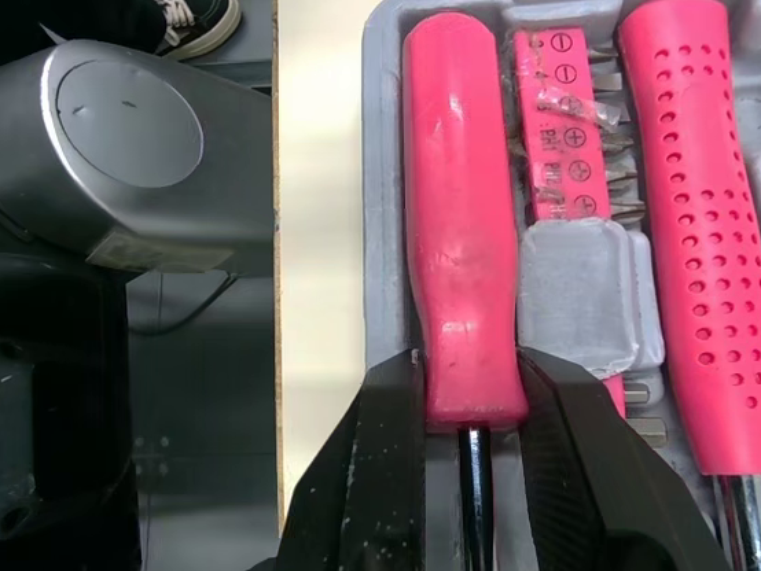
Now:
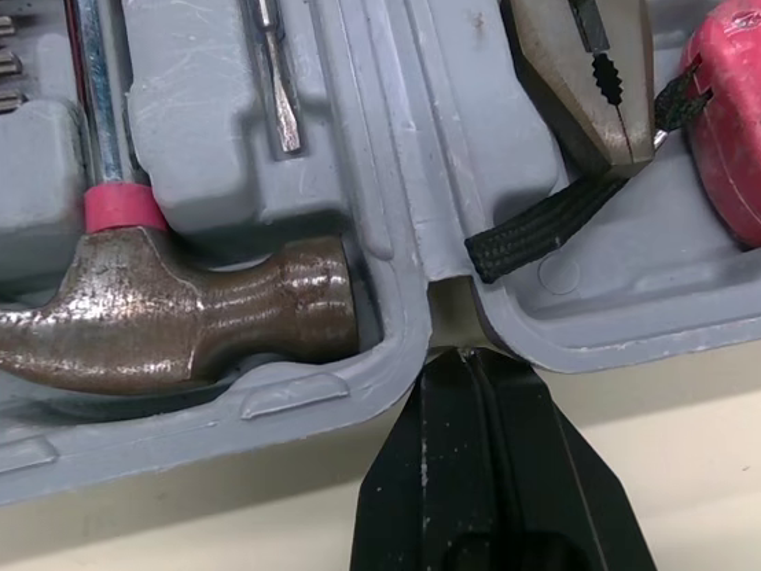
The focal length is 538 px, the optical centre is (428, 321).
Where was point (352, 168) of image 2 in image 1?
out of view
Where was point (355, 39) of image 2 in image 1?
out of view
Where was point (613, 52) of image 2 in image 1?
out of view
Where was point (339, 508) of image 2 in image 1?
out of view
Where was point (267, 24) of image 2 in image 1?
out of view
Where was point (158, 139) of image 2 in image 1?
out of view
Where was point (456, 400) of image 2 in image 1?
on the gripper
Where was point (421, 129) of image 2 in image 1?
out of view
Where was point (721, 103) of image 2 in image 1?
out of view
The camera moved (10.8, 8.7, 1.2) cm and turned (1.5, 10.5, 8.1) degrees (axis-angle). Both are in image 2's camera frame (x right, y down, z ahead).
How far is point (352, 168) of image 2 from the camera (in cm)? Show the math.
In image 1: out of view, so can't triangulate
Estimated depth ~ 8.6 cm
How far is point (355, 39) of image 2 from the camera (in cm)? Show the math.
In image 1: out of view, so can't triangulate
Estimated depth ~ 9.1 cm
